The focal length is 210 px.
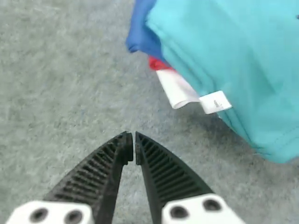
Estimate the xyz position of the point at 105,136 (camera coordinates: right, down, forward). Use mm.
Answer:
(-38, 24, 194)

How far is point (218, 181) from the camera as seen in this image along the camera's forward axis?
202 millimetres

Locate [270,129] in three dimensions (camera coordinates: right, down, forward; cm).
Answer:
(8.5, 1.3, 14.7)

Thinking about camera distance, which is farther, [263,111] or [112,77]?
[112,77]

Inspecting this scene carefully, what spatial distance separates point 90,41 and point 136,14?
7.6 cm

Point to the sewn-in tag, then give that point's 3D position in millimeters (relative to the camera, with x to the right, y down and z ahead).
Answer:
(215,101), at (48, -6, 147)

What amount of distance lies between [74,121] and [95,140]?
26 mm

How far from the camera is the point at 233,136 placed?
208 millimetres

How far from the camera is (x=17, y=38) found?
0.194 metres

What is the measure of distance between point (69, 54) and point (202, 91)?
0.417ft

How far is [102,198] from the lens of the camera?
0.269ft

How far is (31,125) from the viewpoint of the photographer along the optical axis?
0.188 meters

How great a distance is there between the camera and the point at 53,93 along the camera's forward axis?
192 millimetres

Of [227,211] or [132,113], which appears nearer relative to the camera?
[227,211]

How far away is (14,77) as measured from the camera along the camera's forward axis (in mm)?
191

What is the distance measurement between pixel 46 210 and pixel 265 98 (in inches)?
5.47

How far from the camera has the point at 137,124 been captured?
0.650 feet

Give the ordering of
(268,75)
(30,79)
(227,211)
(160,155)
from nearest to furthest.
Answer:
(227,211) < (160,155) < (268,75) < (30,79)
